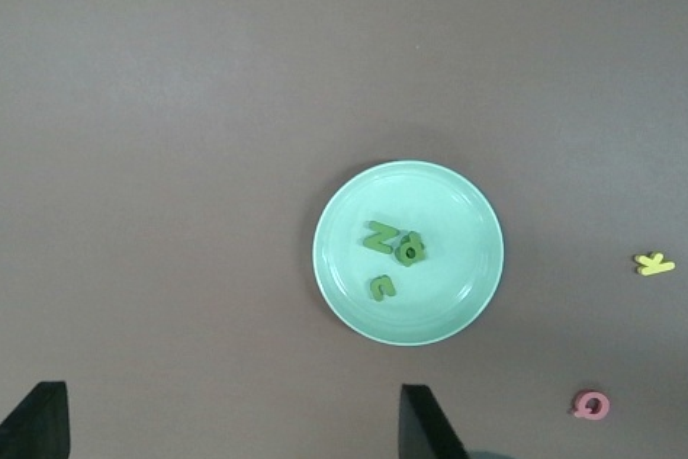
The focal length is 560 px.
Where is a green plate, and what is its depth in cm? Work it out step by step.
Position in the image: (424, 198)
Edge pixels: (314, 253), (502, 253)
Size in pixels = 502 - 314 = 188 px
Real size: about 19.8 cm
Depth = focal length * real size / size in pixels = 560 * 19.8 / 188 = 59.0 cm
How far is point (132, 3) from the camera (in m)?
0.624
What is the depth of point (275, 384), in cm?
65.5
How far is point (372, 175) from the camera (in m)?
0.603
